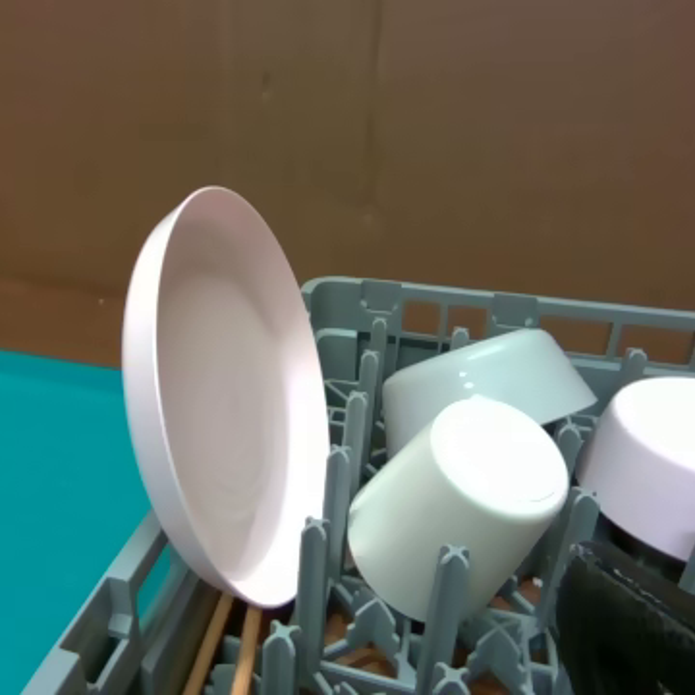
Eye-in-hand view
1. Compared with panning left, does panning the camera right carry more or less chance of the plate at 226,402 blocking the middle of the view?
less
2. If this photo were printed as a transparency, would the white cup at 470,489 appear on the left or right when viewed face-down?
left
